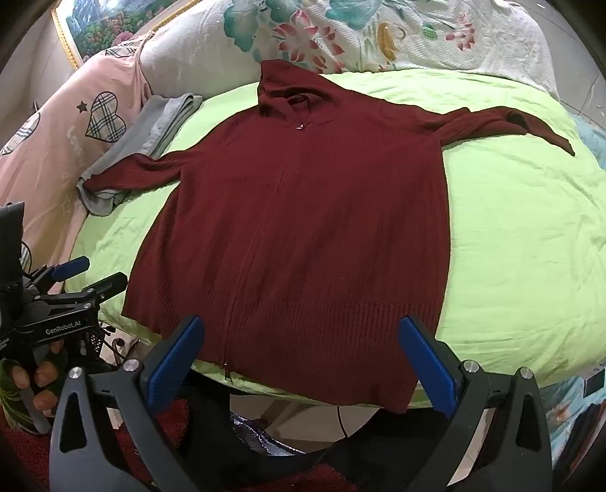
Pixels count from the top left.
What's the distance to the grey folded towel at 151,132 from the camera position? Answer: 0.560 meters
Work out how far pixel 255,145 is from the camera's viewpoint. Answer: 0.413 meters
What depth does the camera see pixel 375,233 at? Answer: 0.228 meters
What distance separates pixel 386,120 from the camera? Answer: 0.352 meters
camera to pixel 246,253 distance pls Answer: 0.270 meters
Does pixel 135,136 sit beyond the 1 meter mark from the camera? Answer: Nope
